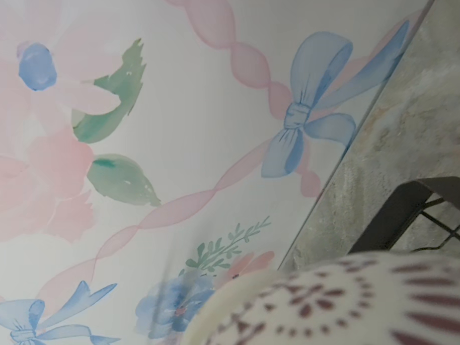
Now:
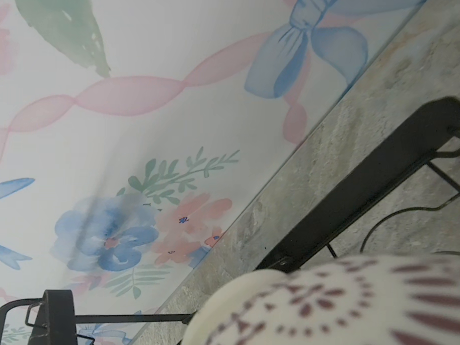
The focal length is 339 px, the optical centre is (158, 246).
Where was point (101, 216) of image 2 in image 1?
[169, 293]
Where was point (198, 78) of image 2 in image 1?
[224, 183]
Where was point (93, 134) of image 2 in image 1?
[154, 242]
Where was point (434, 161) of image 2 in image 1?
[426, 210]
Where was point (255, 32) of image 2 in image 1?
[260, 143]
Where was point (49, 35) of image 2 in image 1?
[117, 196]
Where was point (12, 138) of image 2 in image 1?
[99, 263]
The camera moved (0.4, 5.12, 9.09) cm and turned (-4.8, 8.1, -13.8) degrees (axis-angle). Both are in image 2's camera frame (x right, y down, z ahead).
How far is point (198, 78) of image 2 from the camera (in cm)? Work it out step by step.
Match in image 1: (224, 183)
Lens distortion: small, but non-square pixels can throw off triangulation
Estimated depth ~ 29.2 cm
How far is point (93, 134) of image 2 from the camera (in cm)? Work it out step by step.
Match in image 1: (154, 242)
Lens distortion: small, but non-square pixels can throw off triangulation
Estimated depth ~ 31.4 cm
